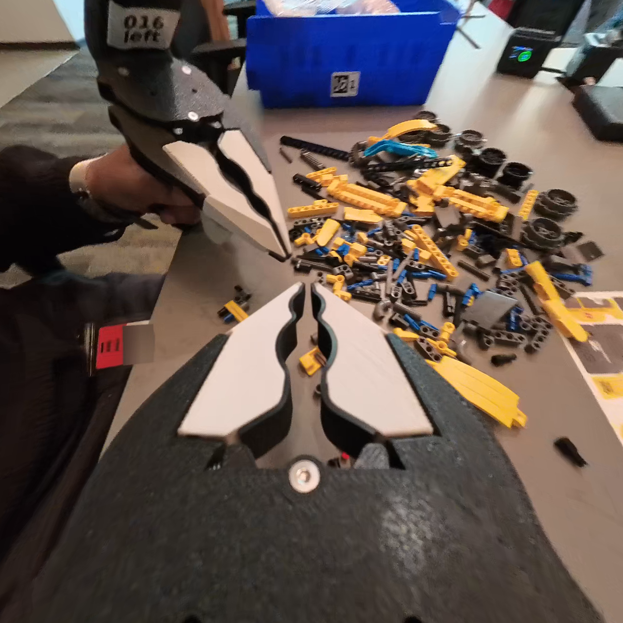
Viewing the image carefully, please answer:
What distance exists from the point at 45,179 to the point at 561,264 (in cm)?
45.7

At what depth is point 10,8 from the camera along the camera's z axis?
2.503 m

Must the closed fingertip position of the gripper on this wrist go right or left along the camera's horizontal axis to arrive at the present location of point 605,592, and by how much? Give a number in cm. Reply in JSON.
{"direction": "right", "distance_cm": 15.2}

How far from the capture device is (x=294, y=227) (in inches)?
10.72

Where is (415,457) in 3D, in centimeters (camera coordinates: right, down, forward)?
(2.4, 3.3, 5.9)

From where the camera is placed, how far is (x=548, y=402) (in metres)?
0.185

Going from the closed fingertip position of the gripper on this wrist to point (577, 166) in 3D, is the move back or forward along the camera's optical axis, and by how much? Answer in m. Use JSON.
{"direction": "forward", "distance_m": 0.182}

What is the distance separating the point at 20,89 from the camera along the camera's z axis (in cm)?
226.4

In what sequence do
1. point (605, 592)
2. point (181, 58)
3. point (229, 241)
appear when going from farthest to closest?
point (181, 58)
point (229, 241)
point (605, 592)

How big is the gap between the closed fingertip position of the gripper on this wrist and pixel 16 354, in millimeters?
280

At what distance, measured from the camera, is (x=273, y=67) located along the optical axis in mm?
374

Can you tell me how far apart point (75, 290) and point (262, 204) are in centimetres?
29.4

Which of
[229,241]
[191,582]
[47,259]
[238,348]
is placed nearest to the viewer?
[191,582]

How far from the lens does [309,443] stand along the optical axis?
0.566ft

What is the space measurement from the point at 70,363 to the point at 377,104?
54.9cm

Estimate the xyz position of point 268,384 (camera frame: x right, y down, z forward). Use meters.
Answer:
(-0.013, 0.021, 0.077)

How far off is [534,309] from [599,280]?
0.082 metres

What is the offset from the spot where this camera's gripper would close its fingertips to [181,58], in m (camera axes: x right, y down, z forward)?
(-0.420, -0.803, 0.691)

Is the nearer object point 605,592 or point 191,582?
point 191,582

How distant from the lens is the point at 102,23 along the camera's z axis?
0.151 meters

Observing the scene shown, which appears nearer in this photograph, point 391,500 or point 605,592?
point 391,500

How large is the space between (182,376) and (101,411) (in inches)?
11.01

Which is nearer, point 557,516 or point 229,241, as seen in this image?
point 557,516

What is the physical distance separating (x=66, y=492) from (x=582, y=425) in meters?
0.423

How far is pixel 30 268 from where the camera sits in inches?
13.11

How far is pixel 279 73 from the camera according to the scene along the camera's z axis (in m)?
0.380

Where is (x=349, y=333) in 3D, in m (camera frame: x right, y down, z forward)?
(0.014, 0.008, 0.097)
